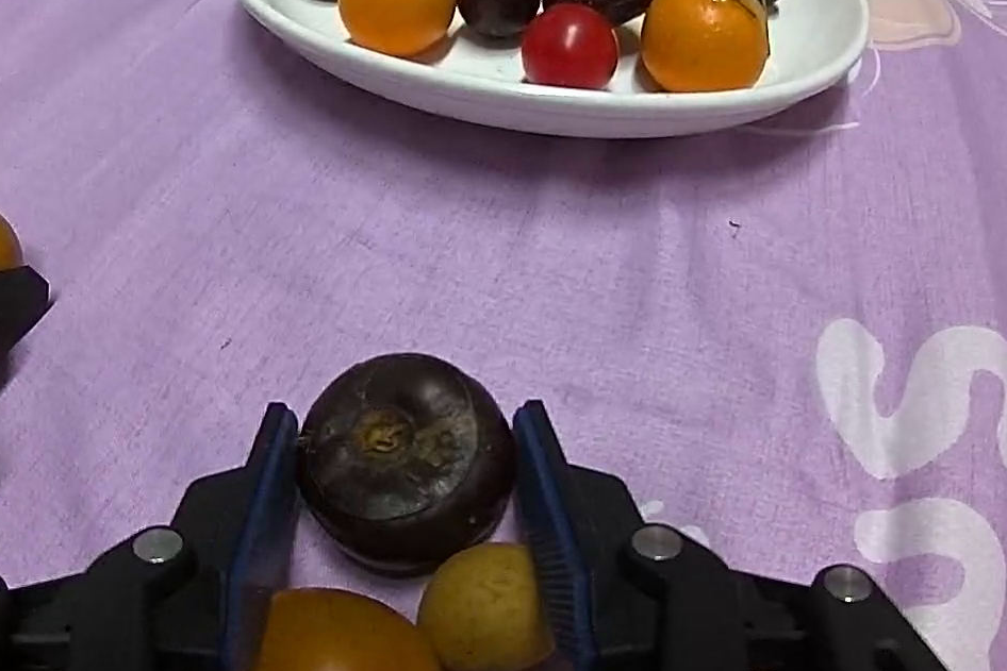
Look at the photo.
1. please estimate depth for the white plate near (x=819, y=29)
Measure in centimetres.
Maybe 20.4 cm.
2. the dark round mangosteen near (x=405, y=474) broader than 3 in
nope
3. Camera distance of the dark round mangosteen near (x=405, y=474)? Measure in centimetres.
Looks like 10.8 cm.
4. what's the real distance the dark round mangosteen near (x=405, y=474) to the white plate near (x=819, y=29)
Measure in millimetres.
My estimate is 221 mm.
